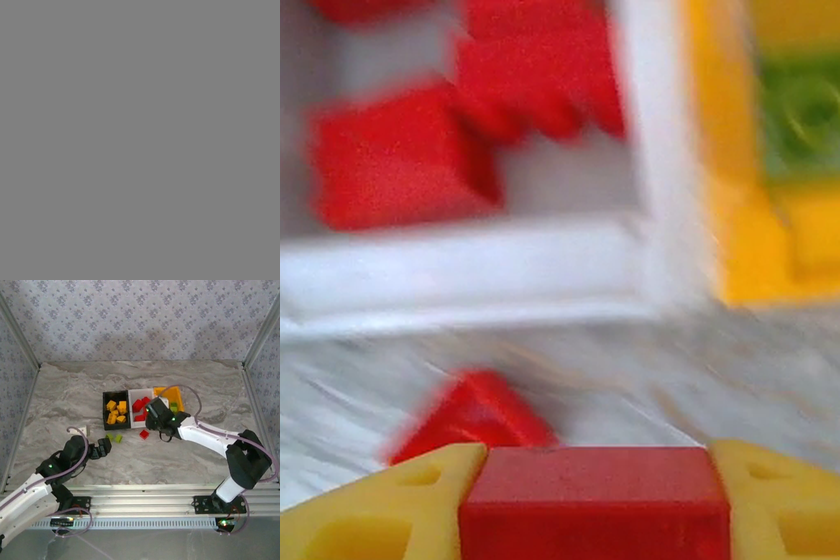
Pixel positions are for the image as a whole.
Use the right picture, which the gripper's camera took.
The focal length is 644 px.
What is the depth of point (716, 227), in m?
0.125
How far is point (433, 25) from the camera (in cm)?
19.8
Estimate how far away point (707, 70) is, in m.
0.103
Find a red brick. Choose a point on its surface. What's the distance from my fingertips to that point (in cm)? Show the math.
Where the fingertips would meet: at (594, 476), depth ≈ 9.3 cm
Red brick: at (594, 548), depth ≈ 6.7 cm
Forward = object depth - fingertip depth = 6.7 - 9.3 = -2.6 cm
Right of the fingertips ≈ 0.0 cm
Down from the fingertips ≈ -0.2 cm
Straight-line distance = √(forward² + right² + down²) = √((-2.6)² + 0.0² + (-0.2)²) = 2.6 cm
